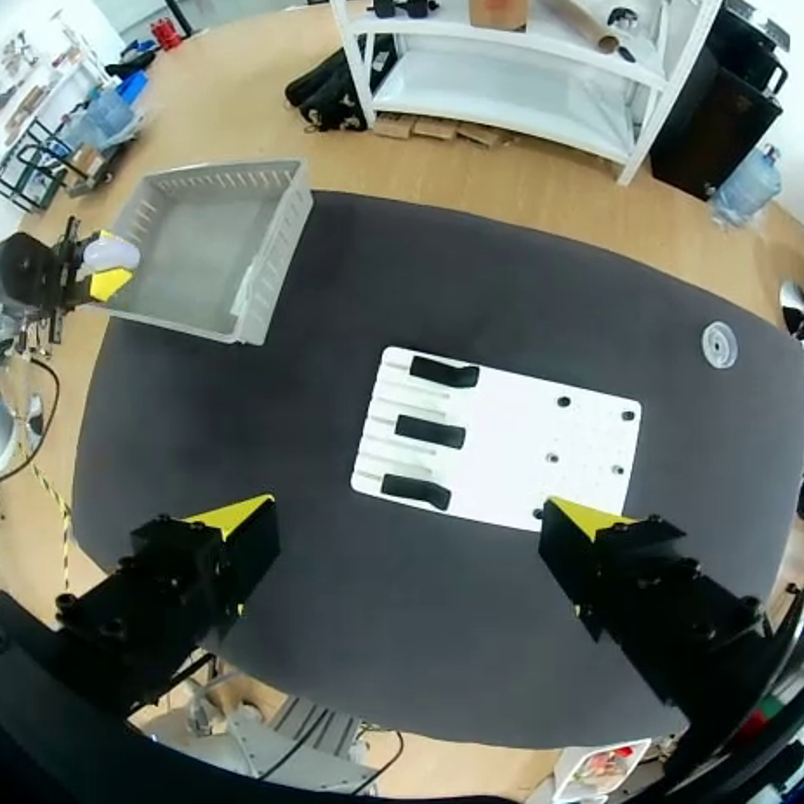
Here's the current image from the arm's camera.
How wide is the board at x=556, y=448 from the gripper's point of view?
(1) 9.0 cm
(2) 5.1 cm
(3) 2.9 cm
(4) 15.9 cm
(4)
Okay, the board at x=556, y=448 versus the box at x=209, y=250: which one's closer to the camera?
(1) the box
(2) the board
(2)
